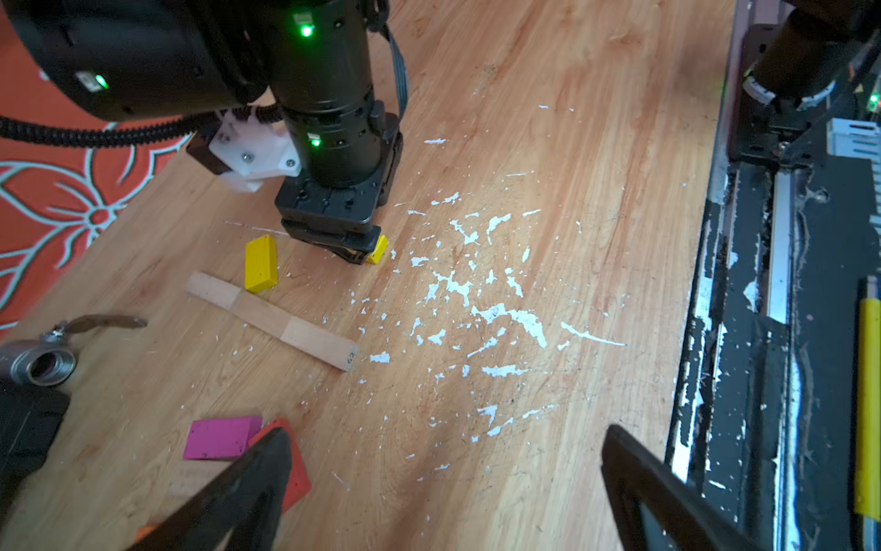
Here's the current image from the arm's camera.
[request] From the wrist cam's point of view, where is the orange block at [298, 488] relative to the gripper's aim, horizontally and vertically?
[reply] left 0.115 meters, down 0.165 meters
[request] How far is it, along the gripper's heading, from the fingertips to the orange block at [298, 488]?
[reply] about 0.078 meters
